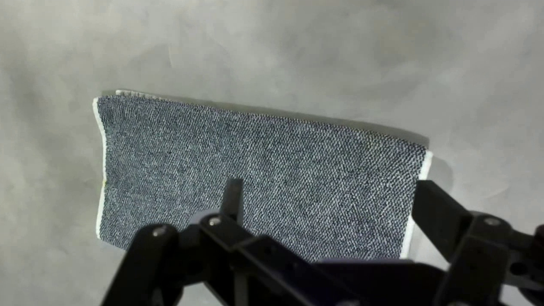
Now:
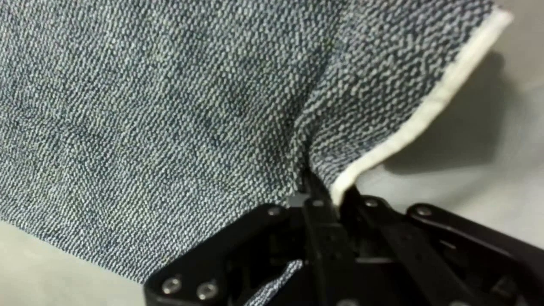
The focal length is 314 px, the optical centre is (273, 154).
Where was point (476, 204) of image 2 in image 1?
hidden
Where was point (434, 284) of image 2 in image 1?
on the gripper
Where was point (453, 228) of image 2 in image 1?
on the gripper
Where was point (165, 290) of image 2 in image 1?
on the gripper
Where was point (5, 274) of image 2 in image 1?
out of view
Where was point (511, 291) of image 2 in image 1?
on the gripper
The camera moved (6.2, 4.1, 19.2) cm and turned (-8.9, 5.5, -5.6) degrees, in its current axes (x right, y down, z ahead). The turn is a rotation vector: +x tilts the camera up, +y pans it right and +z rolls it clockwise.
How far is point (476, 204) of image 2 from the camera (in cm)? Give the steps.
Match in image 1: hidden, so can't triangulate
Depth by eye ~ 18.9 cm
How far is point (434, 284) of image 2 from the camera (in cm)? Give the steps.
Match in image 1: it moves with the camera, so can't triangulate
Depth by eye ~ 7.6 cm
